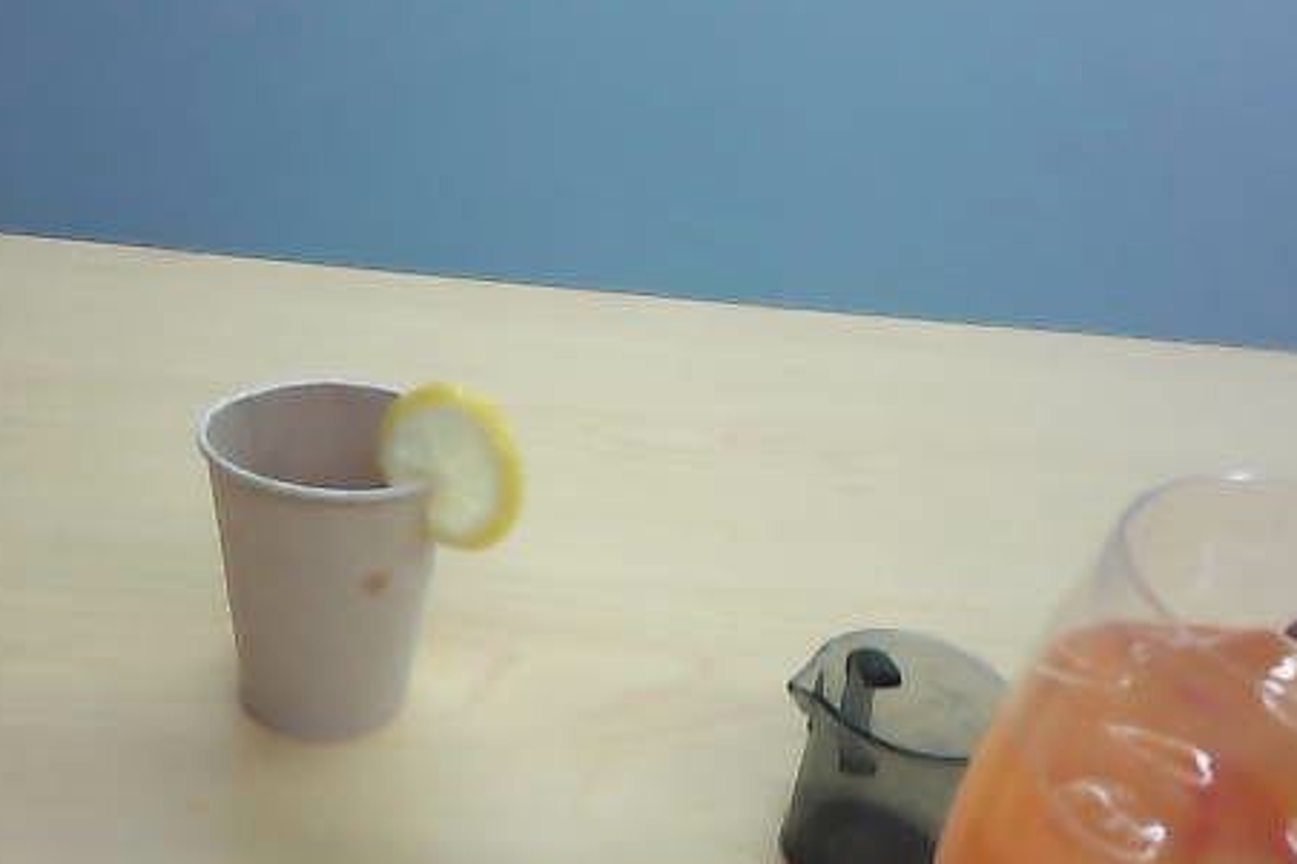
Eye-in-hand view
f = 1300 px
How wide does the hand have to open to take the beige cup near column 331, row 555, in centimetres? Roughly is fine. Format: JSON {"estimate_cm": 6}
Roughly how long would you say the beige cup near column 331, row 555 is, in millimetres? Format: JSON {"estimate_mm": 110}
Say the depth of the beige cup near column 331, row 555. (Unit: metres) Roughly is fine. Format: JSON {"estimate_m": 0.36}
